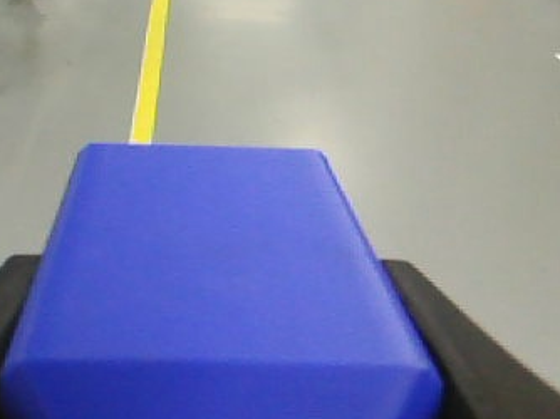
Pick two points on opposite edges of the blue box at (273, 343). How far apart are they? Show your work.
True size ≈ 4.5 cm
Opposite edges: (12, 343), (421, 343)
Size in the image = 421 - 12 = 409 px
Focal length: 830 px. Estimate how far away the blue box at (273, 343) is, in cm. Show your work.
Distance = focal length * true size / size in the image = 830 * 4.5 / 409 = 9.1 cm
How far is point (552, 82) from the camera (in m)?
2.310
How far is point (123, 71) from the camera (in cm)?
227.5
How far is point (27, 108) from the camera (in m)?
2.089
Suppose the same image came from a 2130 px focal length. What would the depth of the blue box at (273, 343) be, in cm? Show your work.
Distance = focal length * true size / size in the image = 2130 * 4.5 / 409 = 23.4 cm
